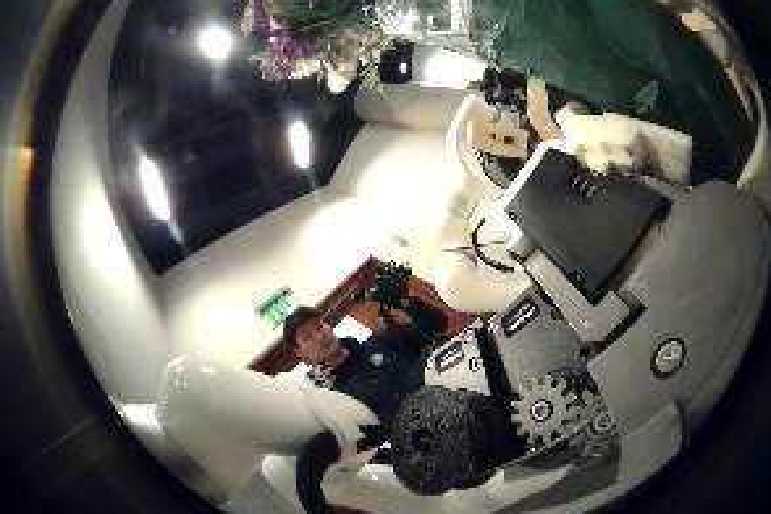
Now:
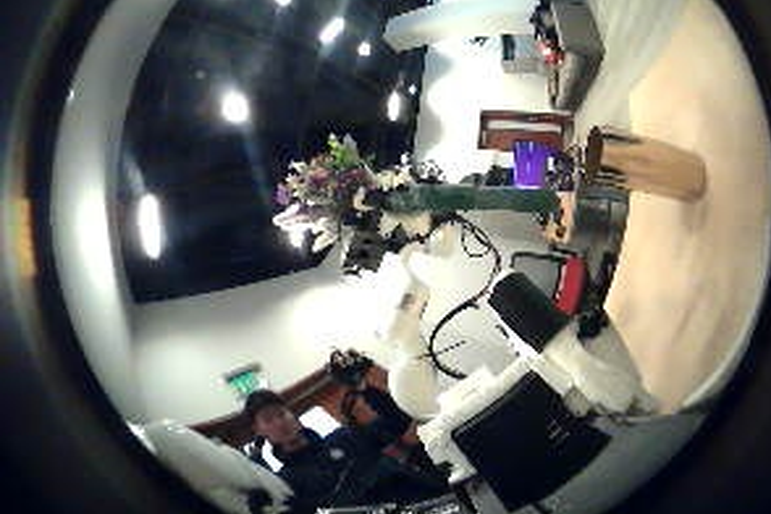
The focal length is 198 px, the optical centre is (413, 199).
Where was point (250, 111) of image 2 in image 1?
[234, 42]
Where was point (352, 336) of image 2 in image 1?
[372, 244]
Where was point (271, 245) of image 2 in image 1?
[277, 171]
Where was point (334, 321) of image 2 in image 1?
[352, 232]
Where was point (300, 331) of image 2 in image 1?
[322, 247]
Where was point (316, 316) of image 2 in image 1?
[334, 230]
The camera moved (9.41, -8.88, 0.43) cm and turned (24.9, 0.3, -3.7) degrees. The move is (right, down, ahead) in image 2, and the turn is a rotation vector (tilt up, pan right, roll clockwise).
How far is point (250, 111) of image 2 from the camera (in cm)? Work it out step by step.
Same point in image 1: (234, 42)
Lens distortion: too large to triangulate
Estimated depth: about 182.1 cm
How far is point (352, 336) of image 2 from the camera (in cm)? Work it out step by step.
Same point in image 1: (372, 244)
Lens distortion: too large to triangulate
Estimated depth: about 161.3 cm
